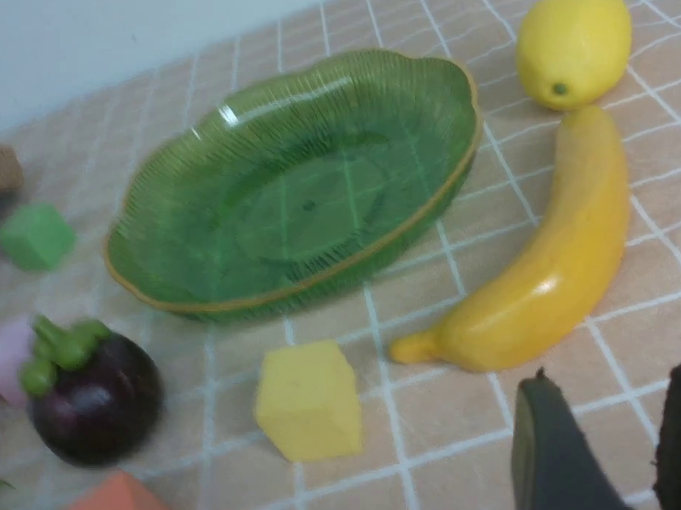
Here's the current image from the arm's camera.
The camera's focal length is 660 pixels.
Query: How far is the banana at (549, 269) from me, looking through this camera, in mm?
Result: Depth: 277 mm.
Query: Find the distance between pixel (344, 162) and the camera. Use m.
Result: Its depth is about 0.463 m.
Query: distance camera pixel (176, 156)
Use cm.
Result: Depth: 49.1 cm.
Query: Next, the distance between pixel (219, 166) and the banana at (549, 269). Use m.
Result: Best guess: 0.291 m.
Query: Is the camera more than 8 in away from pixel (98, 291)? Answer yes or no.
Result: Yes
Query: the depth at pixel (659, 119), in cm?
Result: It's 37.3 cm away.
